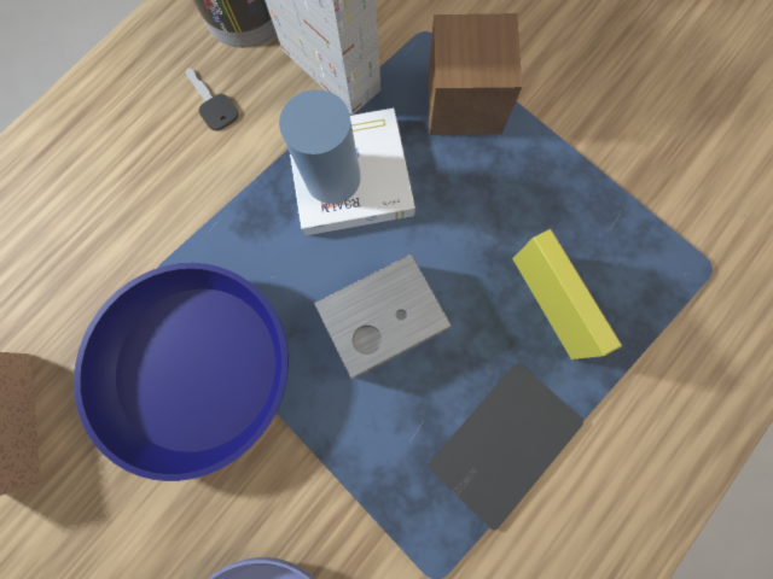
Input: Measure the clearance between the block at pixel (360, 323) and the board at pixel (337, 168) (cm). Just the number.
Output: 3.3
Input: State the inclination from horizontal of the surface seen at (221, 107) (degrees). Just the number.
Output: 0
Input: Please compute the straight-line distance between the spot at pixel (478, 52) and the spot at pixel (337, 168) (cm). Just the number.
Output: 11.4
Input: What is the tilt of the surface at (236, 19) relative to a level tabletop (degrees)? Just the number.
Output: 90
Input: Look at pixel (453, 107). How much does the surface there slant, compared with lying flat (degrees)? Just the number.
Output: 90
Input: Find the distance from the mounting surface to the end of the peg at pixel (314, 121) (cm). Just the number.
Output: 6.5
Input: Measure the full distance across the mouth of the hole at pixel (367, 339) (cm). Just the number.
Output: 1.7
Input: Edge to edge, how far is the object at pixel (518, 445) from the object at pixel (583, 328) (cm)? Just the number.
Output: 2.4
